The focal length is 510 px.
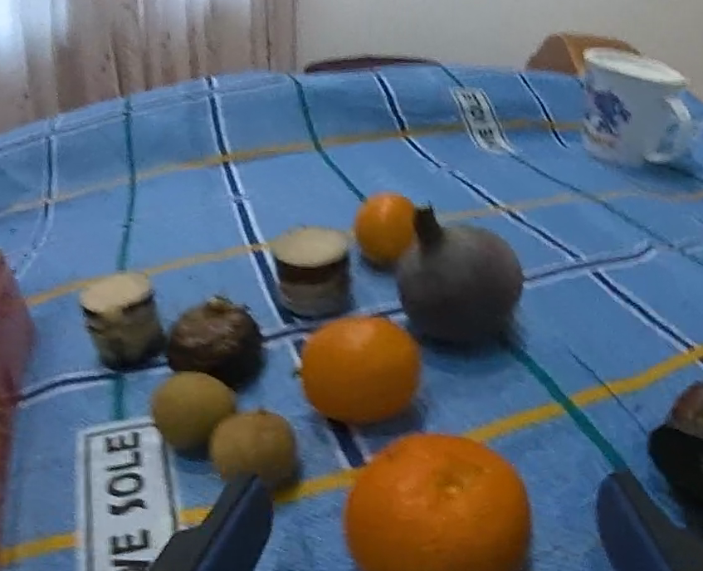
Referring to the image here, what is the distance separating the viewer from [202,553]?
0.081 meters

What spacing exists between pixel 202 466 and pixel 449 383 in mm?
94

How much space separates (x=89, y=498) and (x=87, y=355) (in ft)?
0.266

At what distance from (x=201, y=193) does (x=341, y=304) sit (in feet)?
0.599

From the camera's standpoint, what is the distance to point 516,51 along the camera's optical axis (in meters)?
2.253

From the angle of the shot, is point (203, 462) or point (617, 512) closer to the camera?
point (617, 512)

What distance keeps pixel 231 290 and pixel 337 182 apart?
145mm

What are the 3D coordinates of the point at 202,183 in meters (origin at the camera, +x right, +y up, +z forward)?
(-0.115, 0.079, 0.372)

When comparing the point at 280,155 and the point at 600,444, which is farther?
the point at 280,155

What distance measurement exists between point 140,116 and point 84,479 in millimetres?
349

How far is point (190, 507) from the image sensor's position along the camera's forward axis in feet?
0.464

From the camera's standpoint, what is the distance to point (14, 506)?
0.140 m

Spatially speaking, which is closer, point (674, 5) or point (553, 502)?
point (553, 502)

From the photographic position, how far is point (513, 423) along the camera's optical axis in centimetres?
16.3

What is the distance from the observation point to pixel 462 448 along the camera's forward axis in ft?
0.388

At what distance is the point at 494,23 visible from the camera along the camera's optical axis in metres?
2.213

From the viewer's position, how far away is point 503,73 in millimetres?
482

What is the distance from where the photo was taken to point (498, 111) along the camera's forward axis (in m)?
0.456

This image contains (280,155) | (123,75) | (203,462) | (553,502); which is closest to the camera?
(553,502)

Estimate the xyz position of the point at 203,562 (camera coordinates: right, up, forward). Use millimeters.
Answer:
(-29, -48, 79)

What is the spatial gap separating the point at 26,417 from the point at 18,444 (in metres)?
0.015

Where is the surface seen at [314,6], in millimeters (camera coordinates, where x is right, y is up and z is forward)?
(-235, 1433, 2328)

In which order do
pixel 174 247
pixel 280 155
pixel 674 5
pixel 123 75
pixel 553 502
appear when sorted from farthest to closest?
pixel 674 5 > pixel 123 75 > pixel 280 155 > pixel 174 247 > pixel 553 502
